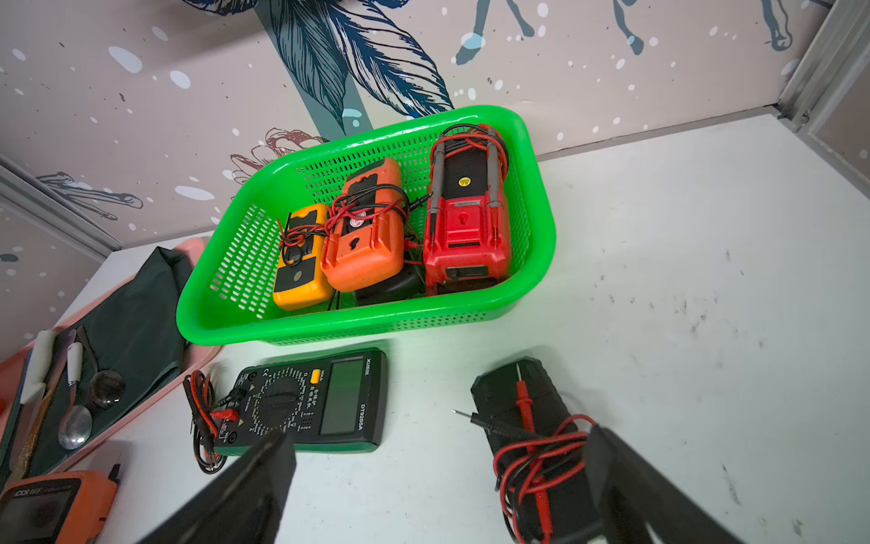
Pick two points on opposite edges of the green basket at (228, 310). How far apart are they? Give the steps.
True size ≈ 37.6 cm
Edges: (189, 277), (547, 198)
Size in pixels = √((547 - 189)² + (277 - 198)²) = 367 px
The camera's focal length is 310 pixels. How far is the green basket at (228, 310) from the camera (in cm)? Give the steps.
Distance from the camera = focal length × true size / size in pixels = 310 × 37.6 / 367 = 31.8 cm
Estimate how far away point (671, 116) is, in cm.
44.2
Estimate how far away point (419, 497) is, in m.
0.25
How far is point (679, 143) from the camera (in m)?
0.40
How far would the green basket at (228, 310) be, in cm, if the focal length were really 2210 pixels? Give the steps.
Distance from the camera = focal length × true size / size in pixels = 2210 × 37.6 / 367 = 226.4 cm
